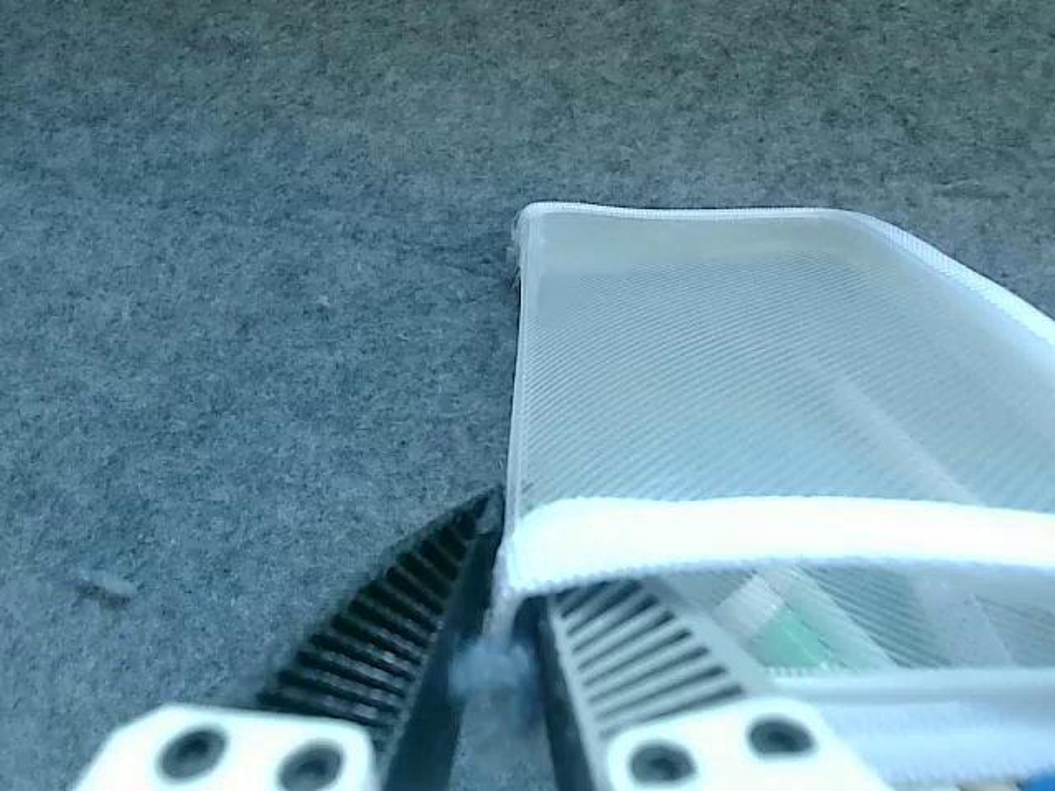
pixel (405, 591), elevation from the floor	0.150 metres.
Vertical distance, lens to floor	0.255 metres.
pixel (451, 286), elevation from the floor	0.000 metres.
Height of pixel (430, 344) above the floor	0.000 metres.
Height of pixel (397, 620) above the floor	0.157 metres.
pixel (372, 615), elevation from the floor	0.156 metres.
